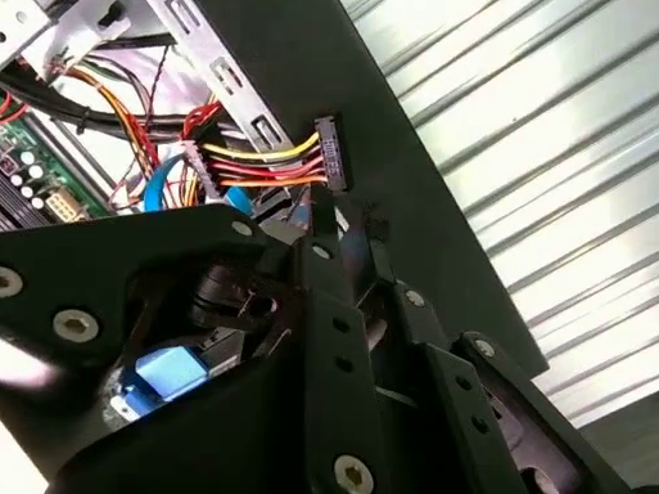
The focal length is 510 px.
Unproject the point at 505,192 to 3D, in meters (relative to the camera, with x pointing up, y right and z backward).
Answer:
(0.040, 0.128, -0.381)

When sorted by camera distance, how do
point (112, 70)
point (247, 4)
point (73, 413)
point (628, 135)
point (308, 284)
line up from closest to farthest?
1. point (73, 413)
2. point (308, 284)
3. point (247, 4)
4. point (112, 70)
5. point (628, 135)

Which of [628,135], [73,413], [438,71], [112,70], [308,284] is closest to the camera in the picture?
[73,413]

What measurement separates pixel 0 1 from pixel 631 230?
420 millimetres

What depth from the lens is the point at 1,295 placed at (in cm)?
6.6

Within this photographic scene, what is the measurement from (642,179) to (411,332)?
349 millimetres

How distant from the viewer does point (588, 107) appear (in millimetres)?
357

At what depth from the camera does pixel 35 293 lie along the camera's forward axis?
69 millimetres

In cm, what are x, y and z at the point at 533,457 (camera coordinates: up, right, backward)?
(-4.3, 4.1, -10.3)

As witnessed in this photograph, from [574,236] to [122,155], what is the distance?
13.28 inches

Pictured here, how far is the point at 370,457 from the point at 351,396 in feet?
0.036

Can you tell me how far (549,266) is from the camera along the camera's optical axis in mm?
409

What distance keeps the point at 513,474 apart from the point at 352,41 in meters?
0.129

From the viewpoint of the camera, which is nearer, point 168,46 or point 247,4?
point 247,4

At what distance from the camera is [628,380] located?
1.512ft

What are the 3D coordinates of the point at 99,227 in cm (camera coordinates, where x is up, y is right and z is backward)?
(0.4, -4.1, -8.8)

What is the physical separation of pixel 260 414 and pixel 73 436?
2.6 centimetres

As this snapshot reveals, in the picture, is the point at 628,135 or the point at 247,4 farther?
the point at 628,135

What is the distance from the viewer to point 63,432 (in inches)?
2.56

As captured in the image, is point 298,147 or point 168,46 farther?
point 168,46

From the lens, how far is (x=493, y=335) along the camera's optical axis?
212mm

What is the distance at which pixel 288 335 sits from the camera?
0.311 feet

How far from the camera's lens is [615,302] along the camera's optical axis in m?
0.426
